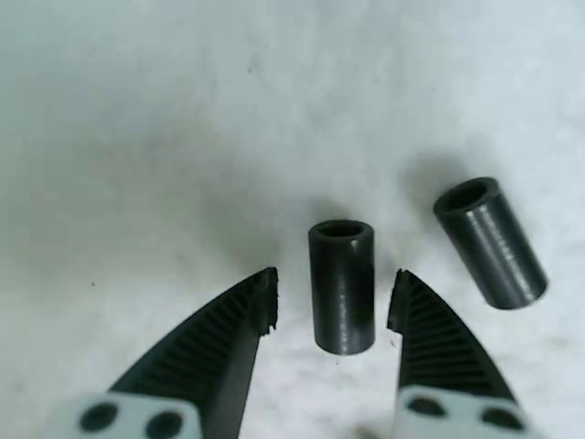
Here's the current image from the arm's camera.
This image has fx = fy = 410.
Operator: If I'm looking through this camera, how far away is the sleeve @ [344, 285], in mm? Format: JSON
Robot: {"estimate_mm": 102}
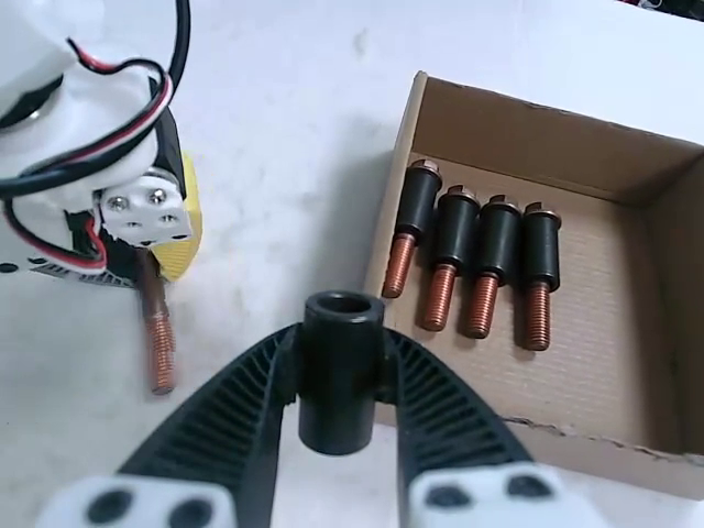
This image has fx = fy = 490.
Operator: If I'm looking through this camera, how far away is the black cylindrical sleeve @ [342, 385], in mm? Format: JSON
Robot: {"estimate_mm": 120}
